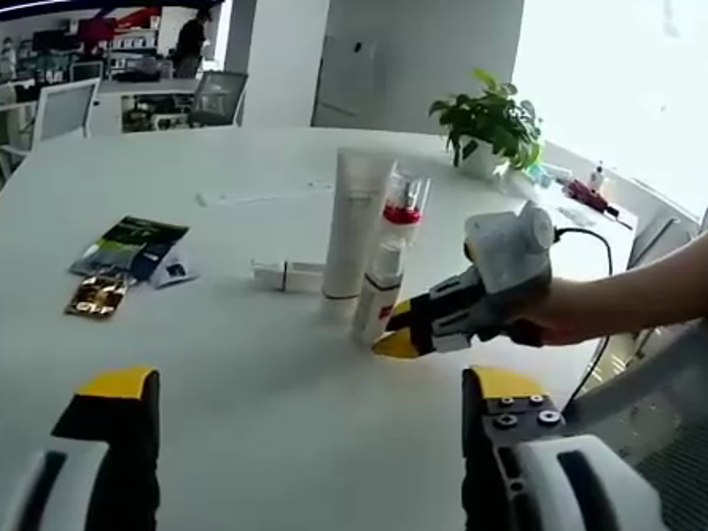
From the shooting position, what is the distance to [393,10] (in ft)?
8.66

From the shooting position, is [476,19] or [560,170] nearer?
[560,170]

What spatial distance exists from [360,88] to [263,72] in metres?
1.11

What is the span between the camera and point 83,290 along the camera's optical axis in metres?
0.29

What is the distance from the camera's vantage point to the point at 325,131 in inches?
47.22

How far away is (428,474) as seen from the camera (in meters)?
0.23

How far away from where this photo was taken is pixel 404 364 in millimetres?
331

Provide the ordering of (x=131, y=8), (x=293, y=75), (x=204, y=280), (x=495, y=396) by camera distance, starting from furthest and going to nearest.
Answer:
(x=131, y=8)
(x=293, y=75)
(x=204, y=280)
(x=495, y=396)

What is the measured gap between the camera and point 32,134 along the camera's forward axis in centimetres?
92.5

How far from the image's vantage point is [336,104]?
3.38 m

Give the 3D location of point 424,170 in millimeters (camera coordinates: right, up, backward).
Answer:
(218, 282, -980)

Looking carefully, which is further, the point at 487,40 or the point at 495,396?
the point at 487,40

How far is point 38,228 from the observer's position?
0.35 m

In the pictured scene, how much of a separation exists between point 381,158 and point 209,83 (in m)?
2.21

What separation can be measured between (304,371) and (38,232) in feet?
1.49

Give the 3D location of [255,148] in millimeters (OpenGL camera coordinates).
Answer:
(-270, 321, -857)

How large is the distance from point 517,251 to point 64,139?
1.93 metres

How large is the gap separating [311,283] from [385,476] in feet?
0.77

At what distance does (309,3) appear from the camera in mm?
2260

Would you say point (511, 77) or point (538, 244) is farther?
point (511, 77)

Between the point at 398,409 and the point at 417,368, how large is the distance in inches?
2.30

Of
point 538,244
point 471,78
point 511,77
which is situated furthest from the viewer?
point 471,78

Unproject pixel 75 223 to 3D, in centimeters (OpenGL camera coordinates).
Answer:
(-43.3, 5.1, -39.0)
